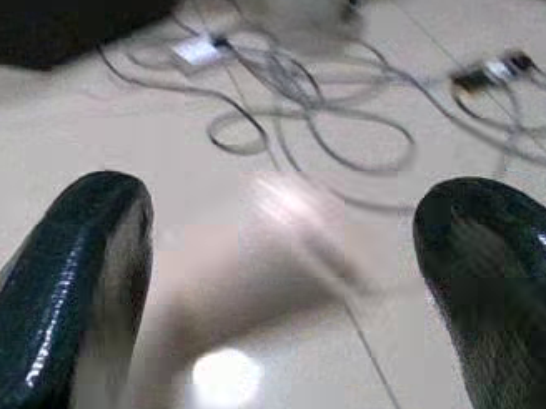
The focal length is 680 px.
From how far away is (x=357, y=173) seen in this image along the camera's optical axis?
3.787ft

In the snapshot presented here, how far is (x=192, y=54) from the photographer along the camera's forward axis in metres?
1.333

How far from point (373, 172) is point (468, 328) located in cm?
108.4

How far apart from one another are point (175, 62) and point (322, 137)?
13.89 inches

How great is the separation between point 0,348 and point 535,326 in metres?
0.052

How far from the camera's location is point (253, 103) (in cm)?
127.3

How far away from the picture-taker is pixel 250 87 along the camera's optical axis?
130.9 centimetres

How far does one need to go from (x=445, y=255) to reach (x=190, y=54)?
1289mm

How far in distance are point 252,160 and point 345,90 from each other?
0.973 feet

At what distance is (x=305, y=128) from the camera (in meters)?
1.233

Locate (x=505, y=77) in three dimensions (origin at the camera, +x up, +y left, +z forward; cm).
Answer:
(26.4, -47.6, 140.1)

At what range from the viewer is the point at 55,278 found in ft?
0.219

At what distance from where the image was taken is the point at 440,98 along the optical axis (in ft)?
4.393

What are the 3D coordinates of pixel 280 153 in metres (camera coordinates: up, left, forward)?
(0.089, -0.012, 1.175)

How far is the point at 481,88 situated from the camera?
138.2 centimetres

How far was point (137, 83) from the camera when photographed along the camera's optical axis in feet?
4.216

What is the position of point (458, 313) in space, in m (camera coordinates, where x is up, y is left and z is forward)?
(-0.014, -0.025, 0.094)
